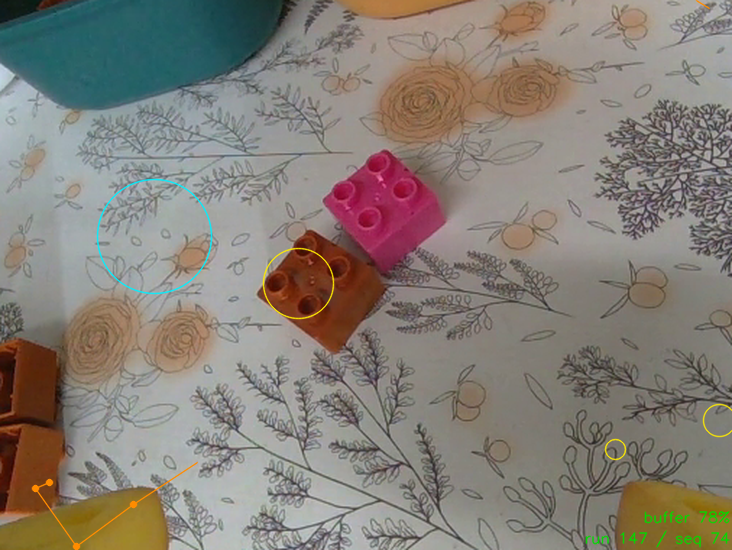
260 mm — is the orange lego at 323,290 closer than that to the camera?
Yes
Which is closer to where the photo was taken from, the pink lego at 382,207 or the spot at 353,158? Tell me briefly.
The pink lego at 382,207 is nearer.
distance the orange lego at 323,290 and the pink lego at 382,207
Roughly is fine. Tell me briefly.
Roughly 37 mm.
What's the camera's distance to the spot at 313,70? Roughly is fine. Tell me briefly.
It's about 273 mm away.
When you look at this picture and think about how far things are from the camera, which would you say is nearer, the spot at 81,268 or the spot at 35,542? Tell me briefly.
That would be the spot at 35,542.
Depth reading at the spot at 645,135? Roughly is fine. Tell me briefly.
About 205 mm.
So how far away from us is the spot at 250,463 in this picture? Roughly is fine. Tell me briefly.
Roughly 199 mm from the viewpoint.
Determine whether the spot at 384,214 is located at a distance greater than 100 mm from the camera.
Yes
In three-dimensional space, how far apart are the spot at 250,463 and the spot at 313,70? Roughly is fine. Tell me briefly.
The distance is about 180 mm.
